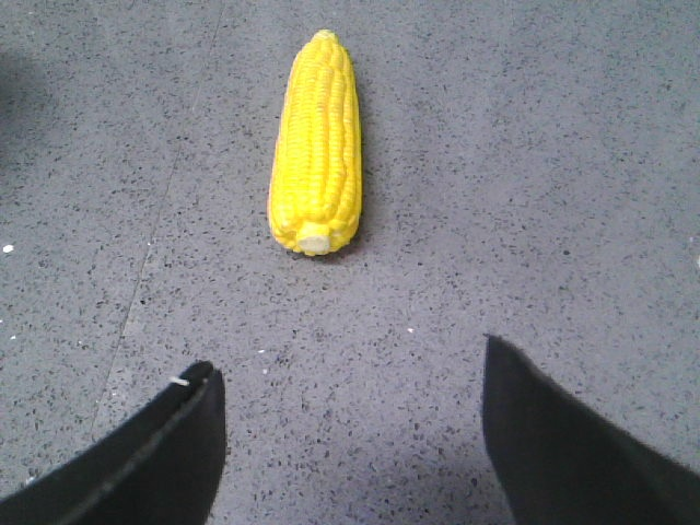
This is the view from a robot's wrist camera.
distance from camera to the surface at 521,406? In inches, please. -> 3.8
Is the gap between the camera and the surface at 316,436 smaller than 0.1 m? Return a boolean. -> false
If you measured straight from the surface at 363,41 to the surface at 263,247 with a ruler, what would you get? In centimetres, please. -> 20.3
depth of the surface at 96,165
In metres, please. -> 0.341
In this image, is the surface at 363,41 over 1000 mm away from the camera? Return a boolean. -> false
